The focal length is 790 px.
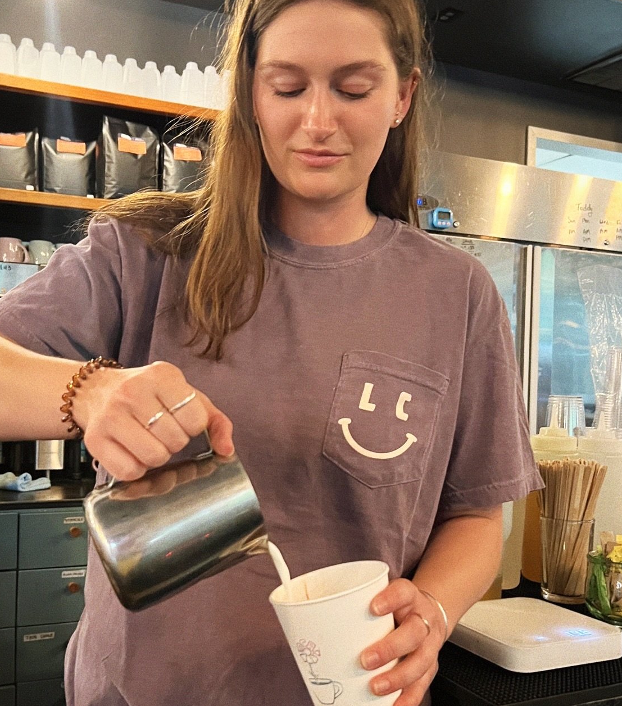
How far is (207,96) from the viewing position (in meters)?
3.07

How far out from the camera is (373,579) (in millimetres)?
627

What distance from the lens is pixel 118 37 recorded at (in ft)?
10.7

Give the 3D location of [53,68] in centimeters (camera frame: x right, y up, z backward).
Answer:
(-92, 102, -282)

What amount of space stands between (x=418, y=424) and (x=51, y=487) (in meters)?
2.13

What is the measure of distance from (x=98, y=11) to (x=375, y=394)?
115 inches

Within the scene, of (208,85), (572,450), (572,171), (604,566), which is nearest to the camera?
(604,566)

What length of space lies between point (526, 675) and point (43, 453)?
223cm

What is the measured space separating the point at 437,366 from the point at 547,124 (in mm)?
3522

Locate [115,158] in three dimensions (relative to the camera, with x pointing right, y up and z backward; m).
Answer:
(-0.72, 0.71, -2.88)

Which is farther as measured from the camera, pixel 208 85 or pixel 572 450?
pixel 208 85

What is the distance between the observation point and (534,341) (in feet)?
10.8

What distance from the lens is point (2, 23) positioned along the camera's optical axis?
3074 millimetres

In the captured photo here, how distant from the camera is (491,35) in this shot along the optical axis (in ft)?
10.8

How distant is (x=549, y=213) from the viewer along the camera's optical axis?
11.1 feet

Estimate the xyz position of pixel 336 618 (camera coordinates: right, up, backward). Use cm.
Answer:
(2, -21, -62)

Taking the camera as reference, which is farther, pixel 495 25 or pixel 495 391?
pixel 495 25

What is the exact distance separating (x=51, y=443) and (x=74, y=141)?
110 centimetres

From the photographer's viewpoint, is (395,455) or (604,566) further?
(604,566)

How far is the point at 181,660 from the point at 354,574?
24 centimetres

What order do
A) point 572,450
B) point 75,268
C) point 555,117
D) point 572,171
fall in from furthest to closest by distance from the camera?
point 572,171 → point 555,117 → point 572,450 → point 75,268

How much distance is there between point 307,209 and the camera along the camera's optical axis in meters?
0.95

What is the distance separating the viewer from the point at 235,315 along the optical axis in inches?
35.0
